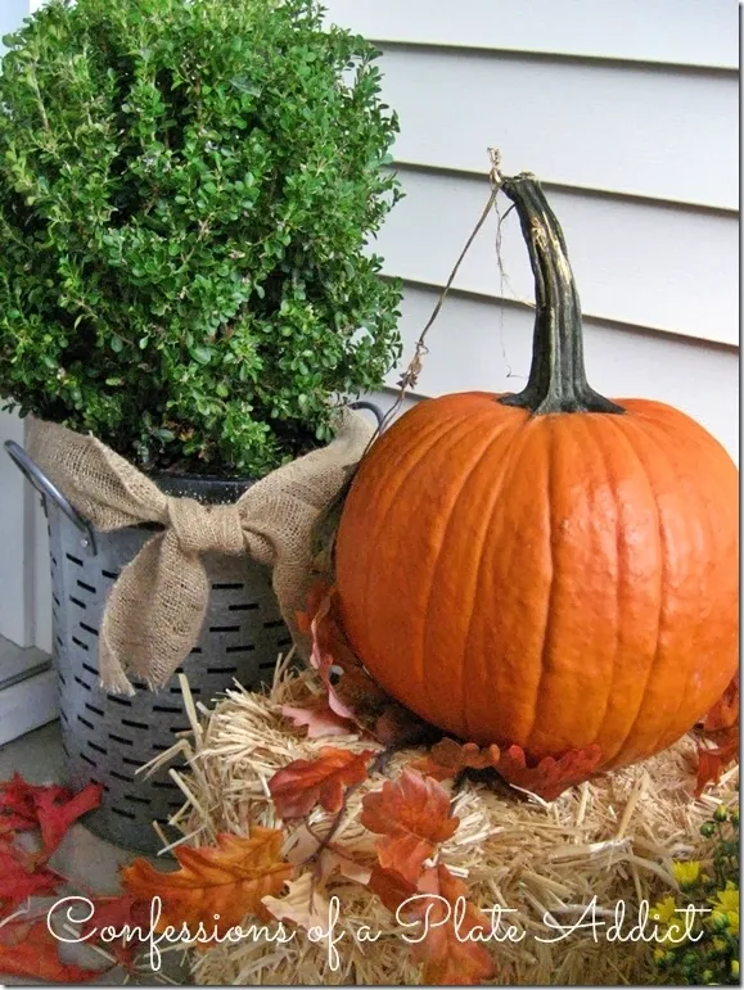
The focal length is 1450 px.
[INFO] farther one between the spot at pixel <303, 85> and the red maple leaf at <407, 822>: the spot at pixel <303, 85>
[INFO] the pumpkin stem at <550, 312> distance from lens: 1.194m
[INFO] the orange leaf at <213, 881> distance from viewpoint: 1.060m
[INFO] camera-to-spot at pixel <420, 81> distance: 1.506m
[INFO] distance camera to the spot at pixel <605, 591>: 1.111m
[INFO] distance from camera to the spot at pixel <469, 669>: 1.146m
